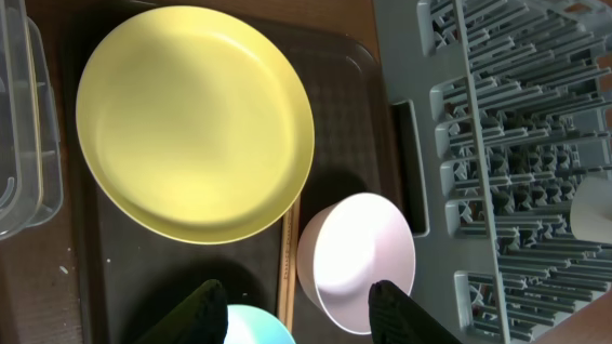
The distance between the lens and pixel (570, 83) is 0.65 meters.
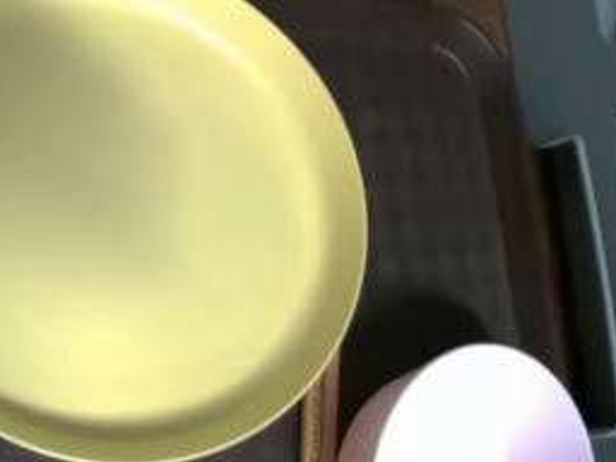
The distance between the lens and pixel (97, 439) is 0.27 meters.
